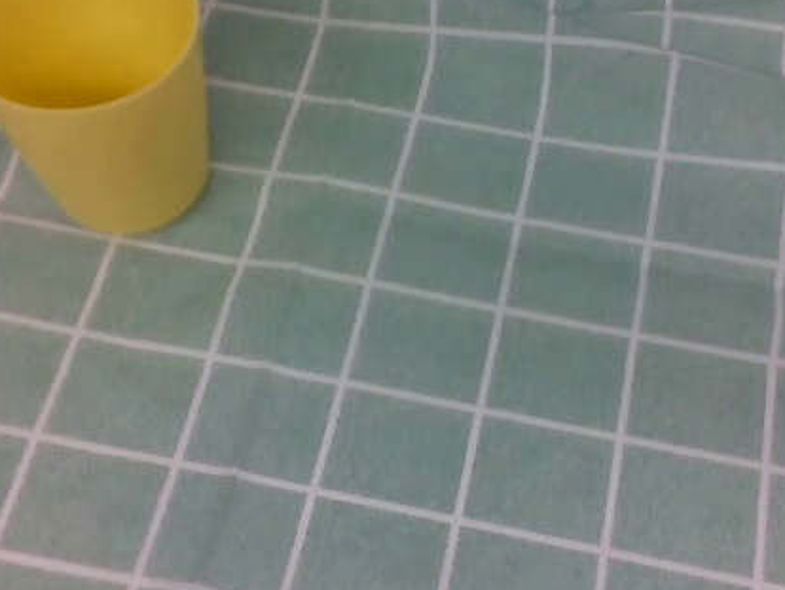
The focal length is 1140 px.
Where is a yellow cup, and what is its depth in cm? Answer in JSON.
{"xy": [84, 74], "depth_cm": 41.9}
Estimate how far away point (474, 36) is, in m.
0.47
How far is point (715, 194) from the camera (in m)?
0.44
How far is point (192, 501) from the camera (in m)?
0.38
